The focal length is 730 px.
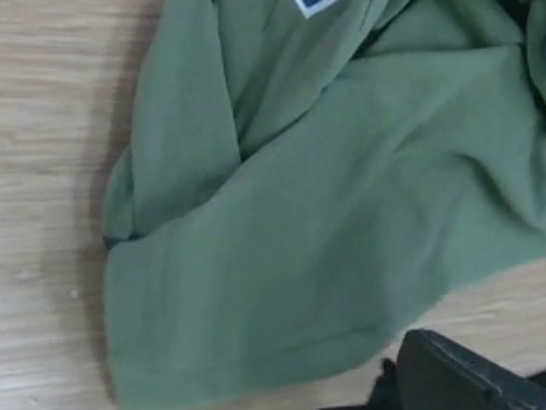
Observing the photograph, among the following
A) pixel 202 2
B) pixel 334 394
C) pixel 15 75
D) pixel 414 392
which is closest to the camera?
pixel 414 392

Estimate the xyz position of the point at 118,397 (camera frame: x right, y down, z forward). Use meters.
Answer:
(-0.058, 0.073, 0.268)

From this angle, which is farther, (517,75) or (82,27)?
(517,75)

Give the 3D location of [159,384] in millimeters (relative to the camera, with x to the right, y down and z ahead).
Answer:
(-42, 67, 267)

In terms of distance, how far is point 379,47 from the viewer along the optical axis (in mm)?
285

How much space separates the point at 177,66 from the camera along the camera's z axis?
279mm

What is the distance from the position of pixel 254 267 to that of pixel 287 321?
2.5 centimetres

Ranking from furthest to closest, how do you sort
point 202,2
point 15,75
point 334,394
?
point 334,394
point 202,2
point 15,75

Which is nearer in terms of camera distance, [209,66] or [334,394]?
[209,66]

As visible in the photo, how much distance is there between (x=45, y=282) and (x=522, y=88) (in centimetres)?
20.1

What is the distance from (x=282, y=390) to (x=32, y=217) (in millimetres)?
132

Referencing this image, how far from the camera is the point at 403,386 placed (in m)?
0.149

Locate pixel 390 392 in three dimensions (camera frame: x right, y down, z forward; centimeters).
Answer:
(4.2, 6.7, 26.4)

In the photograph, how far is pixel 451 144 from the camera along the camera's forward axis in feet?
0.977

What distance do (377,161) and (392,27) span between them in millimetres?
50

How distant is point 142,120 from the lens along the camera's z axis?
268 mm

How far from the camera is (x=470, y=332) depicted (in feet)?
1.228

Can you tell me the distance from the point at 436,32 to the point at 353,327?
11.7cm

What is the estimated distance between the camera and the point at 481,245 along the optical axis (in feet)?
1.049

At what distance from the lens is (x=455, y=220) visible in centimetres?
30.8

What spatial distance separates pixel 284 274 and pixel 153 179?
60 mm

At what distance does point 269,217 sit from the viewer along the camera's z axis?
0.888ft
